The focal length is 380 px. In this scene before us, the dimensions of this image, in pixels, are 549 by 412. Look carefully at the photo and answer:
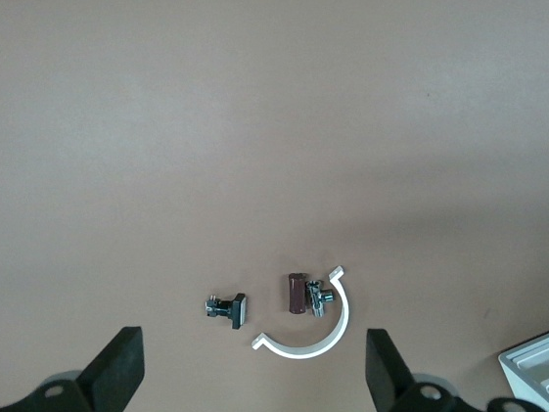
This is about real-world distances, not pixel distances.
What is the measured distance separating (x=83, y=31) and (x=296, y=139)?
358mm

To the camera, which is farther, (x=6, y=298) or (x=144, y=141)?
(x=6, y=298)

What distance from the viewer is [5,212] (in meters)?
0.613

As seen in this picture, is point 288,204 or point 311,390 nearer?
point 288,204

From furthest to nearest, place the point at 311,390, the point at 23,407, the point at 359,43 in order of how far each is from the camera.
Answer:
the point at 311,390 → the point at 359,43 → the point at 23,407

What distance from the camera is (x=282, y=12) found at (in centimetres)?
56.5

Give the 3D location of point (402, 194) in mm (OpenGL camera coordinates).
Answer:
(207, 19, -611)

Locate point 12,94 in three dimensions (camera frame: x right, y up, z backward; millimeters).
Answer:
(-404, 172, -583)

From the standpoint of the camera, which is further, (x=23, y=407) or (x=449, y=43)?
(x=449, y=43)

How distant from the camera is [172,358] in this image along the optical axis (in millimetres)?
656

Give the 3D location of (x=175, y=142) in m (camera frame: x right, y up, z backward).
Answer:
(-0.155, 0.100, -0.596)

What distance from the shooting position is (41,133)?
593 mm

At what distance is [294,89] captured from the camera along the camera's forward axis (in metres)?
0.584

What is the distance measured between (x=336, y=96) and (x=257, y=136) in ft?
0.446

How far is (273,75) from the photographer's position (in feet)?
1.904

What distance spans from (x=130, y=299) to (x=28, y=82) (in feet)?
1.237

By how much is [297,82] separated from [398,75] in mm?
157

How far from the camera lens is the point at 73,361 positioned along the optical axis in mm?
656

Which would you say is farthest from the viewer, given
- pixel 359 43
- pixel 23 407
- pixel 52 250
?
pixel 52 250

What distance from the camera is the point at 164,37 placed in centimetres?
57.1

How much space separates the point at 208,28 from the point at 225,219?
0.293m

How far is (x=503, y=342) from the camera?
0.654 metres

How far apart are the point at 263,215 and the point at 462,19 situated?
1.404 ft
